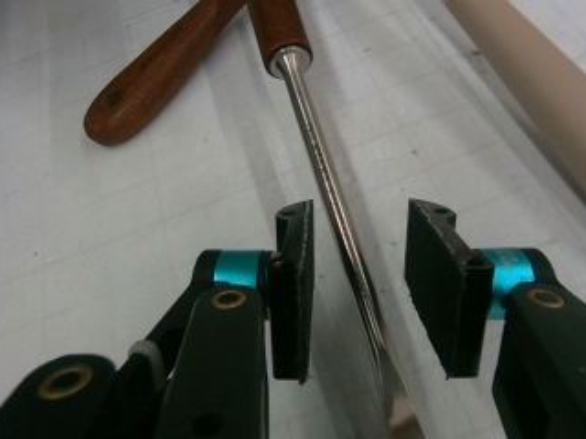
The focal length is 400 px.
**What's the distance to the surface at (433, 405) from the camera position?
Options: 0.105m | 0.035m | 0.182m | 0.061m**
0.105m

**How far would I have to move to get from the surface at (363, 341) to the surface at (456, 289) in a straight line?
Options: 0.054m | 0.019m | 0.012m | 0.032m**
0.054m

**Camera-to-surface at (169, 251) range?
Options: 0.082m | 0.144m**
0.144m

